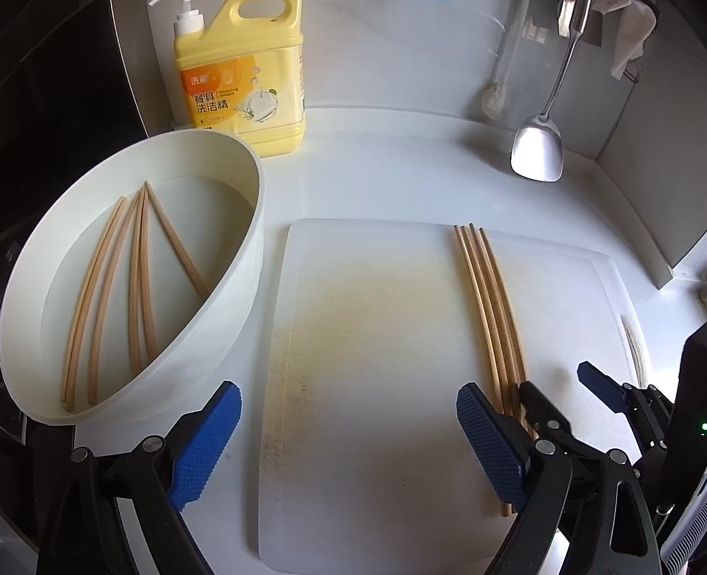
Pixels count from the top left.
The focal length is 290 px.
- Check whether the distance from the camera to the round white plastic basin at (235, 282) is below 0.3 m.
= yes
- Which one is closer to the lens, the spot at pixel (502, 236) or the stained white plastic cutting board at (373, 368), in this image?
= stained white plastic cutting board at (373, 368)
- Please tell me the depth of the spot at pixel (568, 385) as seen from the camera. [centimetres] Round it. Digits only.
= 18
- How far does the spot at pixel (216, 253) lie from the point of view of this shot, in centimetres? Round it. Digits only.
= 21
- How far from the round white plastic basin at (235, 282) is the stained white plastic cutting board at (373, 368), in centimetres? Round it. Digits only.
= 10
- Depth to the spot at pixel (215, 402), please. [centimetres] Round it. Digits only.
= 9
